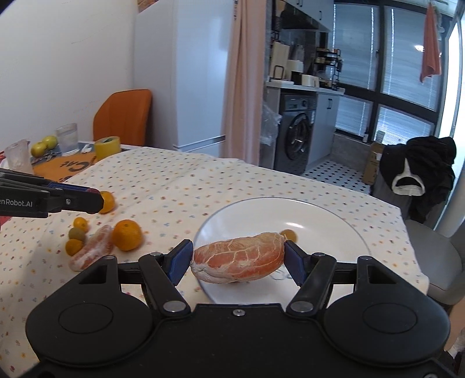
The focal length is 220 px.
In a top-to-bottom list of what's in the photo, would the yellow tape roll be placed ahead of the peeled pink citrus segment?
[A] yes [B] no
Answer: [A]
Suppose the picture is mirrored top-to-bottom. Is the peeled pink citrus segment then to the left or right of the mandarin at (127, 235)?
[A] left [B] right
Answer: [B]
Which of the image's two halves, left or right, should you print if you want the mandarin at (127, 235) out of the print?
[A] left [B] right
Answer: [B]
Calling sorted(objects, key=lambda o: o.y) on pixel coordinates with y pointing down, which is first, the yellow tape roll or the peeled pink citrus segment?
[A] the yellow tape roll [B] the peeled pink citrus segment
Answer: [A]
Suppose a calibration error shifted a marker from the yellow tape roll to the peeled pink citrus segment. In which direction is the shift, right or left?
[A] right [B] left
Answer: [A]
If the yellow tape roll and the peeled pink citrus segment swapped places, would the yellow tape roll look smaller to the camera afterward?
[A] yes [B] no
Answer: [B]
